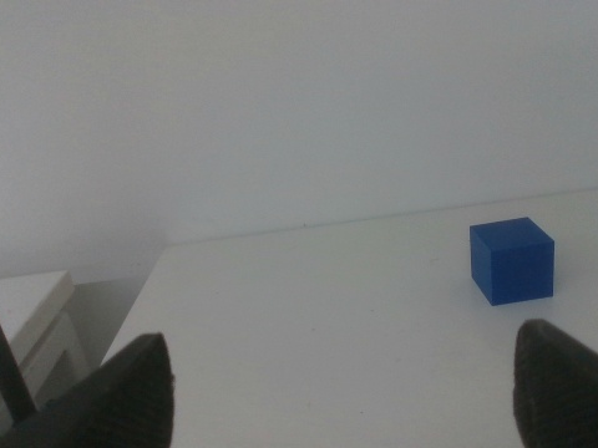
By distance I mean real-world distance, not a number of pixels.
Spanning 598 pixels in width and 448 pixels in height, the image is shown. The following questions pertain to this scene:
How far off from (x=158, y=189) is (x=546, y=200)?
0.42 meters

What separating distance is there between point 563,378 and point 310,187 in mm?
523

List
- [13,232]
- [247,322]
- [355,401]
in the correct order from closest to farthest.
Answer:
[355,401] → [247,322] → [13,232]

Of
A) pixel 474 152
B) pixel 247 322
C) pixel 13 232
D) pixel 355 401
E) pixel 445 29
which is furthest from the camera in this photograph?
pixel 13 232

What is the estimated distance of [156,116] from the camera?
58.4cm

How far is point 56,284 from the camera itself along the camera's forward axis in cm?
57.9

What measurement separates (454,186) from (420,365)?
279 millimetres

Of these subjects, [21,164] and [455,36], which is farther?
[21,164]

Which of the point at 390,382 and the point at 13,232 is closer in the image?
the point at 390,382

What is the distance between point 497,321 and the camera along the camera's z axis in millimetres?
417

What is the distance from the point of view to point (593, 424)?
8.4cm

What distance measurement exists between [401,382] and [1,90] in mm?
477

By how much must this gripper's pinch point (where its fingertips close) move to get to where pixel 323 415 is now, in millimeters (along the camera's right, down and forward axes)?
(5, 90, 237)

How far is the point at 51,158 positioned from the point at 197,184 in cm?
15.0

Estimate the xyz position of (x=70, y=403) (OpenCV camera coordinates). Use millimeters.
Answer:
(-36, 28, 91)

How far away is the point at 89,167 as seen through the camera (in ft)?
1.99

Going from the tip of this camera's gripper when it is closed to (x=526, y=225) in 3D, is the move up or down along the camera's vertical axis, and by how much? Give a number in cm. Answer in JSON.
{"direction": "up", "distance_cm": 3.0}

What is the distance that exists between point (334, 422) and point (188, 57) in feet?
1.24

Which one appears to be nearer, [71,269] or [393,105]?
[393,105]

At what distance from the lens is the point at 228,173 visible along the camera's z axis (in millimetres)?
606

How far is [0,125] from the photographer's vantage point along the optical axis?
0.59 meters

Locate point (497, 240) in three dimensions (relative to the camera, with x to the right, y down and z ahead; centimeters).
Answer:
(15.3, 1.3, 42.8)

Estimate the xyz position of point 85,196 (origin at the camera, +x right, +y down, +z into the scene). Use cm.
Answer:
(-22.7, -3.0, 61.8)

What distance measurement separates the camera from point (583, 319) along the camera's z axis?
403mm

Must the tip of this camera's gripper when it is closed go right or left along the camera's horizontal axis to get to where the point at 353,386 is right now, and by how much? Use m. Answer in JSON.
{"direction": "right", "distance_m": 0.026}

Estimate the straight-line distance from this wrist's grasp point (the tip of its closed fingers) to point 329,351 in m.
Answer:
0.30

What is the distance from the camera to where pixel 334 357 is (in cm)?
40.8
